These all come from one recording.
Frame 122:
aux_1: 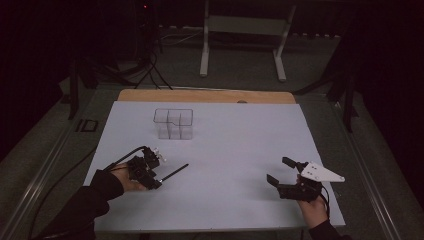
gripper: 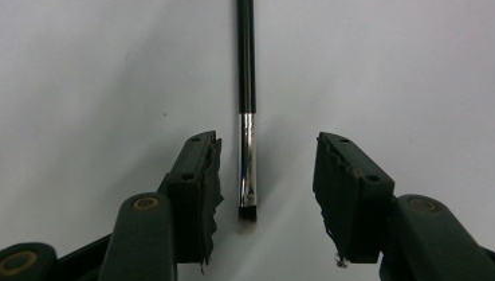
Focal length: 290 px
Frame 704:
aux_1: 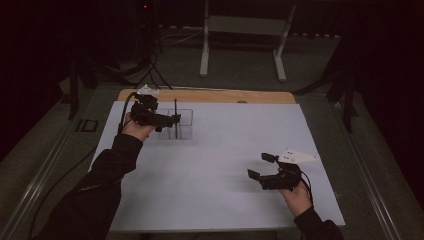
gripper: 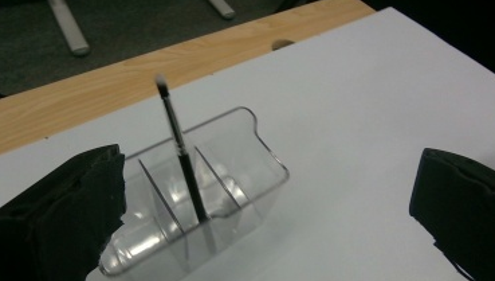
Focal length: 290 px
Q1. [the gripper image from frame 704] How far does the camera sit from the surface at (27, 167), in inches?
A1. Approx. 11 inches

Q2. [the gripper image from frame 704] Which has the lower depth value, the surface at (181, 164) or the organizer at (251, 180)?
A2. The surface at (181, 164)

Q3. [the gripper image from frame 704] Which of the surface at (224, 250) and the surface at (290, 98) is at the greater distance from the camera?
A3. The surface at (290, 98)

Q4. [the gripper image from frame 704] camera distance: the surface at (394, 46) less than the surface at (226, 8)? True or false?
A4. True

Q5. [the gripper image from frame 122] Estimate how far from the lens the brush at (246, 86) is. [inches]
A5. Approx. 5 inches

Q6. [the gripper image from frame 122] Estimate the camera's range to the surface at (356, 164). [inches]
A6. Approx. 3 inches

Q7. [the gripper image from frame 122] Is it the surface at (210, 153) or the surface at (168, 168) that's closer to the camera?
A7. The surface at (210, 153)

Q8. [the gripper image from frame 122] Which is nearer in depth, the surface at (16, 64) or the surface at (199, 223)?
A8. The surface at (199, 223)

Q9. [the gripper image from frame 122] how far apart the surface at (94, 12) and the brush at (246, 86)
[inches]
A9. Approx. 3 inches

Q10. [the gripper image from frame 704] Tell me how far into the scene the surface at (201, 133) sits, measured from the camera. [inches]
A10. Approx. 8 inches

